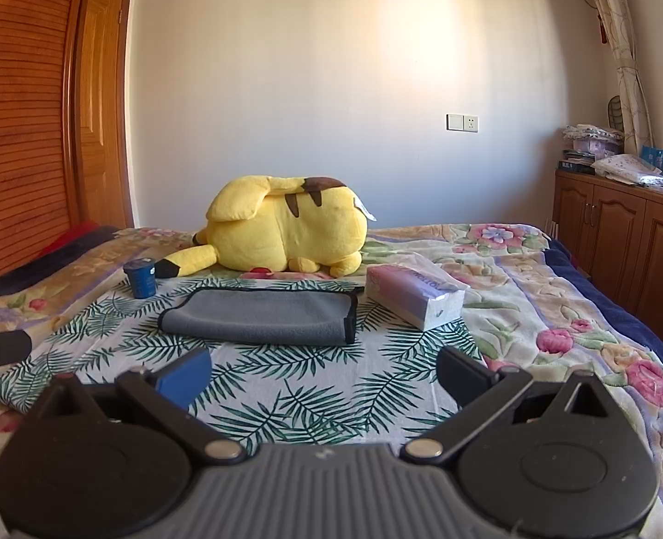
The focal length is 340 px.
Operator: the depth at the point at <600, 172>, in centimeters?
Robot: 111.7
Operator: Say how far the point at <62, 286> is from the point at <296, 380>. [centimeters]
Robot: 59.6
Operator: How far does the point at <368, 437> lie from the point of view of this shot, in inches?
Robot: 11.3
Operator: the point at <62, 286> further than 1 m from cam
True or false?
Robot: False.
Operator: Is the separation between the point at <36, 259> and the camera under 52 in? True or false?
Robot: True.
